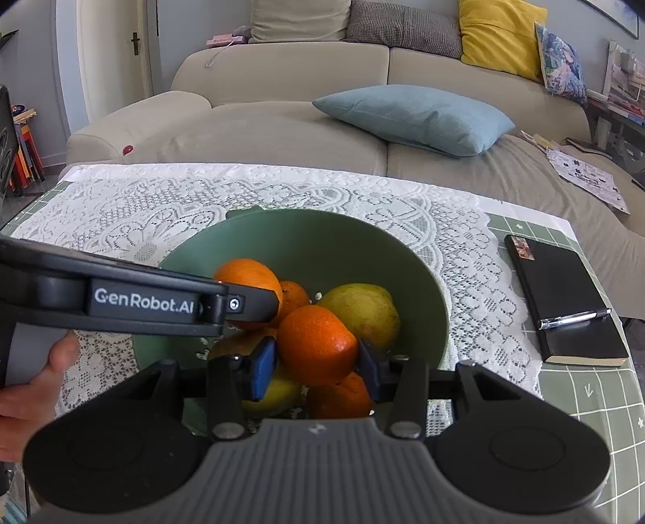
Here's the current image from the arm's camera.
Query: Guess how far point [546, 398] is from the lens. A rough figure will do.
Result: Looking through the camera, point [546, 398] is about 20 cm away.
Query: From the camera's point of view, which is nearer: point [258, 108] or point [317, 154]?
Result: Measured from the camera, the closer of point [258, 108] and point [317, 154] is point [317, 154].
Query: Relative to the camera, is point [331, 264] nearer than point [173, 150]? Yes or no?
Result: yes
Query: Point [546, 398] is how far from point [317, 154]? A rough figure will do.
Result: The distance separating point [317, 154] and point [546, 398] is roughly 57 cm.
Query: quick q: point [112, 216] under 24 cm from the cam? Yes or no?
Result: no
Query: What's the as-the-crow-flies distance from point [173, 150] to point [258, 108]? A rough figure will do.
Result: A string stretched from point [173, 150] to point [258, 108] would measure 38 cm.
